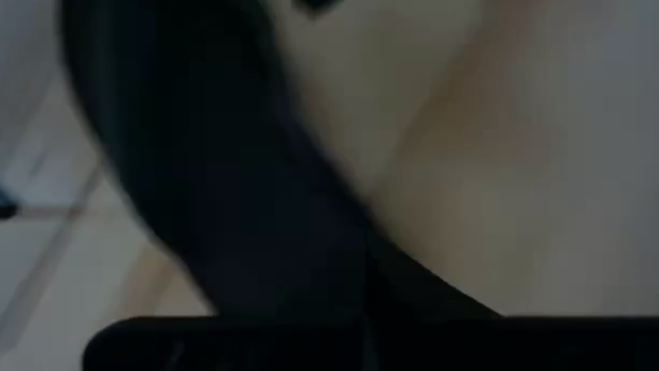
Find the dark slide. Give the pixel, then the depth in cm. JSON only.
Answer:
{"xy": [230, 176], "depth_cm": 16.5}

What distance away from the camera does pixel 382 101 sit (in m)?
0.165

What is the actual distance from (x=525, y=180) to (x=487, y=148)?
0.021m

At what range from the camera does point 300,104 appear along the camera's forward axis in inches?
6.83

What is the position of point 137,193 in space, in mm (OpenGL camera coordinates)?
(-99, -4, -178)

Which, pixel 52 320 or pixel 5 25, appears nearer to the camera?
pixel 52 320

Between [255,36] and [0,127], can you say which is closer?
[255,36]

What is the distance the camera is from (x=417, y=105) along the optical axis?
0.162 metres

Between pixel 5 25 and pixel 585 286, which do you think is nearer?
pixel 585 286

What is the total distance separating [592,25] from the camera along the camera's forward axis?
0.148 meters

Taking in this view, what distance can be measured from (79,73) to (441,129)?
19.4cm

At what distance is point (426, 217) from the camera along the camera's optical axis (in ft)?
0.515

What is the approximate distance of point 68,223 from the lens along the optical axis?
0.199 meters

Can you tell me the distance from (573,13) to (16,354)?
339mm

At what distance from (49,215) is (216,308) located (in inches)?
4.86

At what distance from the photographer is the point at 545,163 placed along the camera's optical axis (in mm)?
148

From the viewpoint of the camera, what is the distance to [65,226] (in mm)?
200

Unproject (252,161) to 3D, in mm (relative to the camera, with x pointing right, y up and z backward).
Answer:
(-36, 11, -162)
